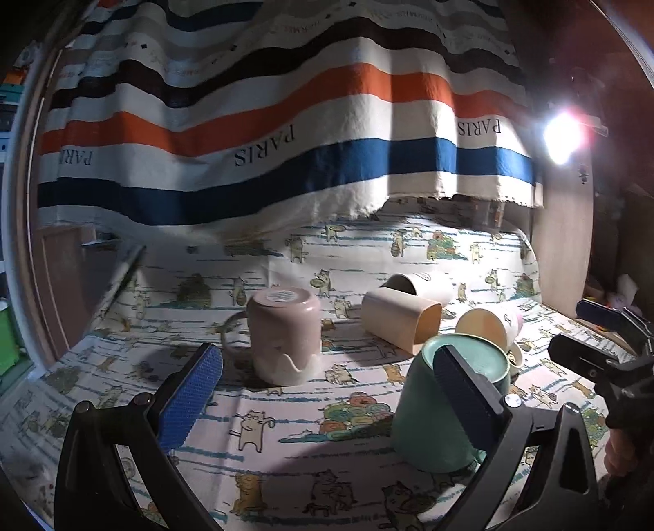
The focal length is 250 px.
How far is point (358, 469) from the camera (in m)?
0.150
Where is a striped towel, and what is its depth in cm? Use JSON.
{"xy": [200, 120], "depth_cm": 35.9}
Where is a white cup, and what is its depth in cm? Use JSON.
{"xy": [432, 284], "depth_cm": 39.7}
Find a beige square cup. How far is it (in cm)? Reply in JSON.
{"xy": [405, 320], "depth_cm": 30.2}
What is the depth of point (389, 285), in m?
0.433
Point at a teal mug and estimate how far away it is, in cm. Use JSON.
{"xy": [428, 434], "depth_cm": 13.3}
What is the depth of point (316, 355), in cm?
26.8
